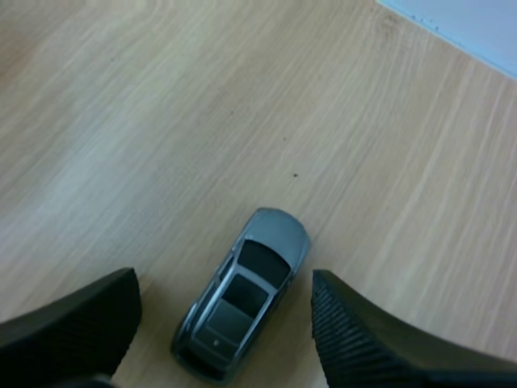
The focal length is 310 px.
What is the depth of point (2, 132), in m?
0.13
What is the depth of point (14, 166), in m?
0.13
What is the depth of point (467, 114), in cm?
15.7
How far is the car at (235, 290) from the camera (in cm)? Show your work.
Actual span ≈ 2.3 cm
Opposite edges: (213, 277), (271, 312)
Span in the image = √((271 - 213)² + (312 - 277)²) = 68 px
Depth = focal length · actual span / span in the image = 310 · 2.3 / 68 = 10.5 cm
